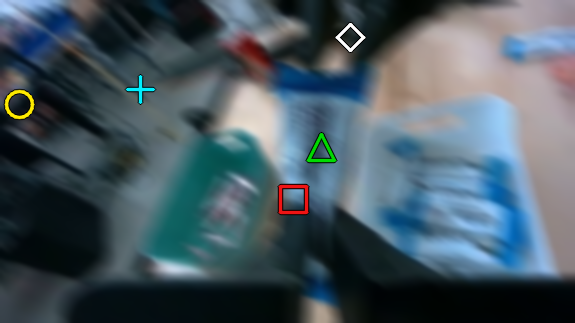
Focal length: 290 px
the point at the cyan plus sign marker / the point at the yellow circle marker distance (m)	1.67
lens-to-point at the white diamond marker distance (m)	0.58
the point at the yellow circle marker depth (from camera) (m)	2.66
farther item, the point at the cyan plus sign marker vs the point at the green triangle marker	point at the cyan plus sign marker
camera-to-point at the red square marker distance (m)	0.10
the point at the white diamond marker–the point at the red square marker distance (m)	0.56
